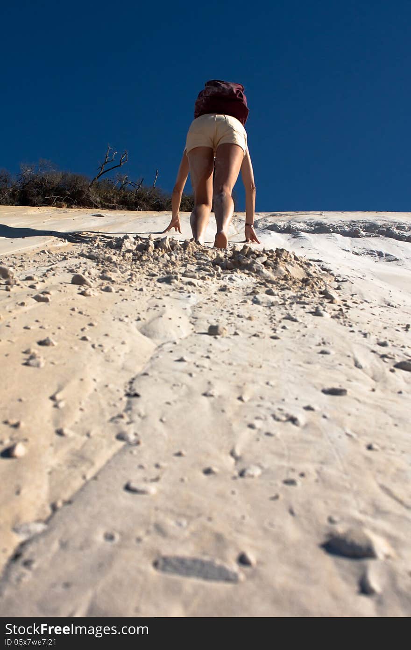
Q1. How long is the white shorts please? Answer in m. Number only.
A1. 0.38

Q2. How far away from the viewer does the white shorts sit? Answer in m. Number only.
A2. 4.00

